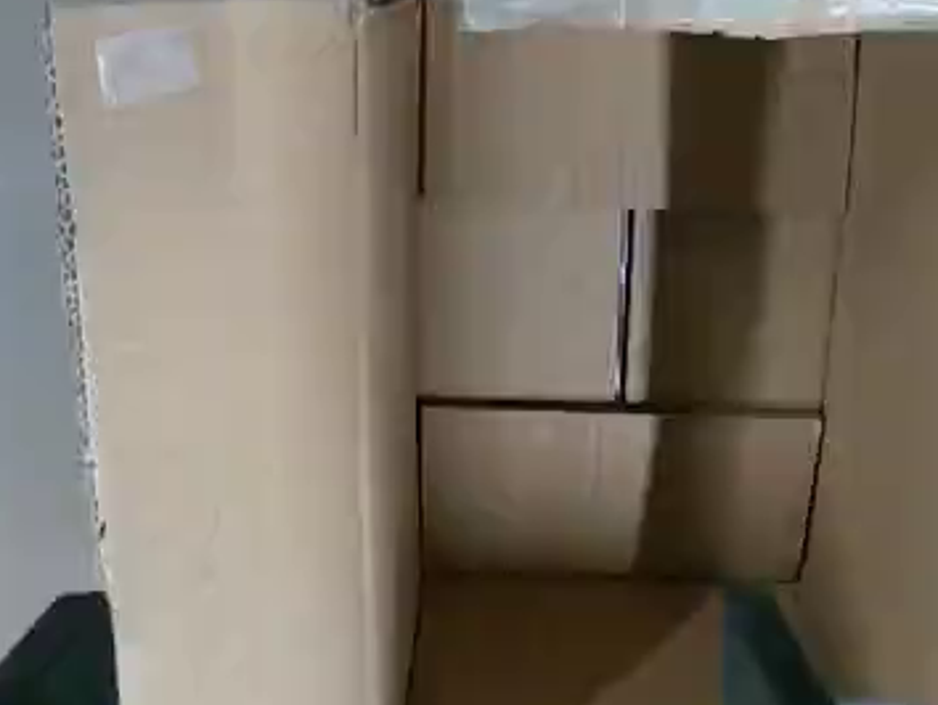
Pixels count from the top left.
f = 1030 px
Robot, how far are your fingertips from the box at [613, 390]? 0.392 metres.
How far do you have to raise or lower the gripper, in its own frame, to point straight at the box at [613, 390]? Down by 0.071 metres.
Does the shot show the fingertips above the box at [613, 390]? No.
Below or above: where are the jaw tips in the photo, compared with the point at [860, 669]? Above.
